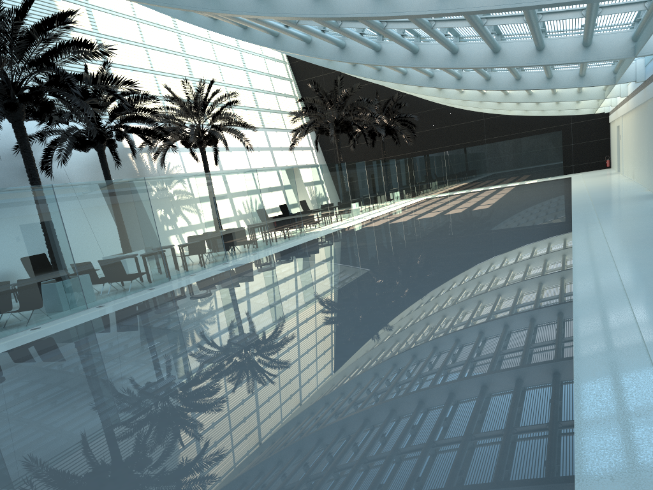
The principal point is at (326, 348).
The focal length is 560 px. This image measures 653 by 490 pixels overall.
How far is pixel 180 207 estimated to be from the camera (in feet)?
49.4

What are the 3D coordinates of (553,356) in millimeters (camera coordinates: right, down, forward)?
(2001, 69, 4908)

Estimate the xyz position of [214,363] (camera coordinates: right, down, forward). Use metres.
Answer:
(-1.30, 0.17, 6.47)

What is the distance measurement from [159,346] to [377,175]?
25135mm

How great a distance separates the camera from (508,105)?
2927 centimetres

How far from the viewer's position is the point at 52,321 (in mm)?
11294

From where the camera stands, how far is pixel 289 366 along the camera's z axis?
588cm

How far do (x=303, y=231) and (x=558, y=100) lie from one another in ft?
39.5

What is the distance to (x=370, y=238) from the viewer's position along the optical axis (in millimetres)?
17390

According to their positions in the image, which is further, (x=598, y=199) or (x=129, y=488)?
(x=598, y=199)

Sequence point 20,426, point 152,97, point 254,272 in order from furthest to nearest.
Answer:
1. point 152,97
2. point 254,272
3. point 20,426

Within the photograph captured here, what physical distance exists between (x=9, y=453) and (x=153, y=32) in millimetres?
27394

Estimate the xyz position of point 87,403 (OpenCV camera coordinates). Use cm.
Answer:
(-248, 57, 578)

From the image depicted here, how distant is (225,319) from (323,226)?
1566 centimetres

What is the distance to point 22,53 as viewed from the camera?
11.2m

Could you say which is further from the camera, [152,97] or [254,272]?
[152,97]

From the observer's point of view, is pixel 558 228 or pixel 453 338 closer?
pixel 453 338

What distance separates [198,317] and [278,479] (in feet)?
20.5

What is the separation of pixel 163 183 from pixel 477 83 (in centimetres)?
1120

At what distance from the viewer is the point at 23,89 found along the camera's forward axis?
11678mm

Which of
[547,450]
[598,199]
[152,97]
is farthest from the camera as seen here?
[152,97]

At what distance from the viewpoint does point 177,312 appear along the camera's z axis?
10.1m

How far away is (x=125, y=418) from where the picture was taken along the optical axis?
517 cm
